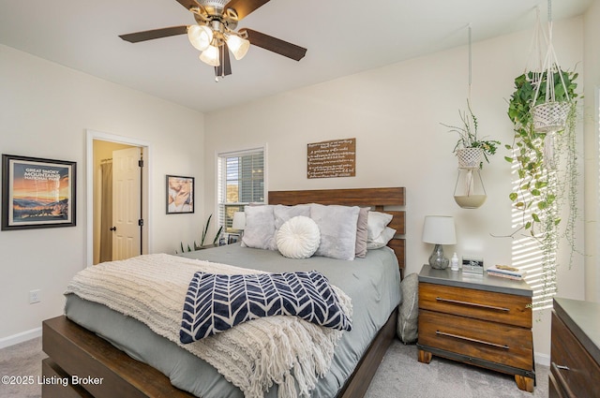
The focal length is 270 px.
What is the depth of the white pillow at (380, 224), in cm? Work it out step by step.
Edge pixels: (371, 210), (371, 241)
True span ≈ 29.1 cm
Apparent span = 241 - 210 = 31 px
Distance from the camera = focal length × true span / apparent span = 270 × 29.1 / 31 = 253.5 cm
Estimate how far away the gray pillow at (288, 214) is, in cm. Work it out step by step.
Edge pixels: (273, 214), (310, 214)
True span ≈ 37.4 cm
Apparent span = 310 - 273 = 37 px
Distance from the camera = focal length × true span / apparent span = 270 × 37.4 / 37 = 272.9 cm
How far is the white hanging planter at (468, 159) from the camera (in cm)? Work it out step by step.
Edge pixels: (456, 156), (483, 156)
True span ≈ 23.0 cm
Apparent span = 483 - 456 = 27 px
Distance from the camera = focal length × true span / apparent span = 270 × 23.0 / 27 = 230.0 cm
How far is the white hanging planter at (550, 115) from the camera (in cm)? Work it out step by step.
Edge pixels: (532, 112), (568, 112)
True span ≈ 23.0 cm
Apparent span = 568 - 532 = 36 px
Distance from the camera = focal length × true span / apparent span = 270 × 23.0 / 36 = 172.5 cm
